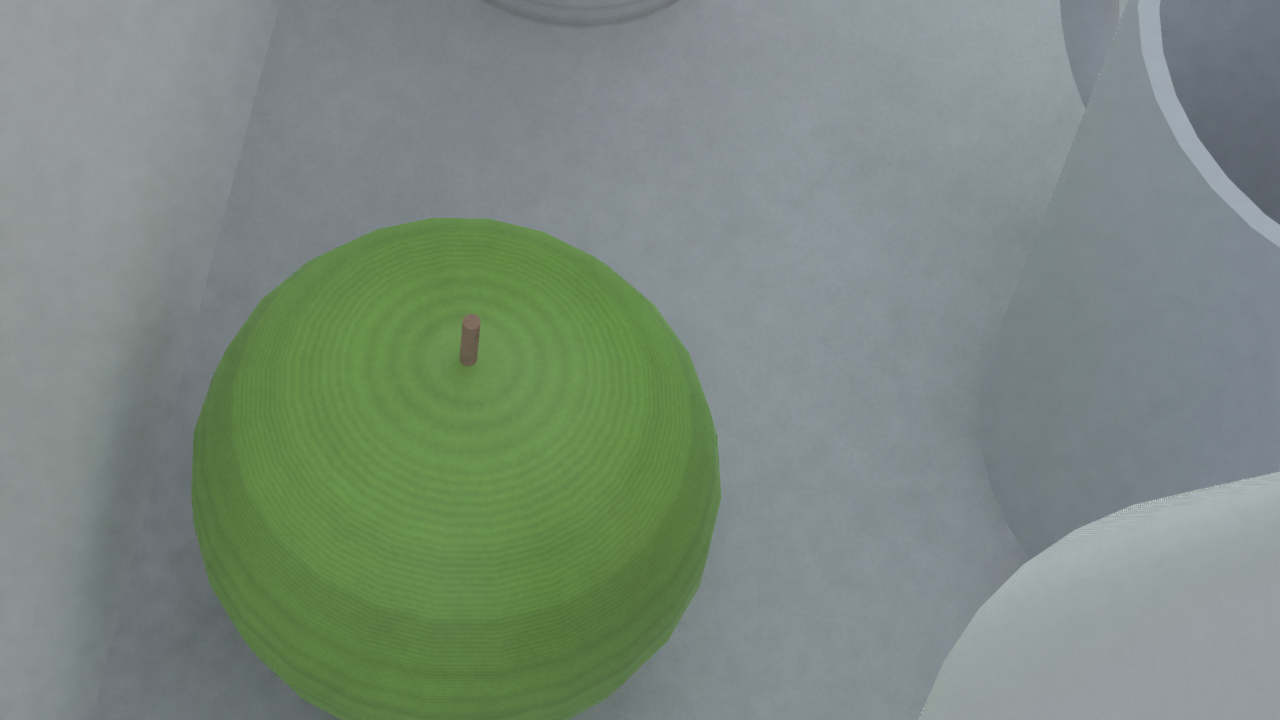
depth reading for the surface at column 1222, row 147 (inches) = 19.9
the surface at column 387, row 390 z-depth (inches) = 16.4
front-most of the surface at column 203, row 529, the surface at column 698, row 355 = surface at column 203, row 529
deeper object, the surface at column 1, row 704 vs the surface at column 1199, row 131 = surface at column 1199, row 131
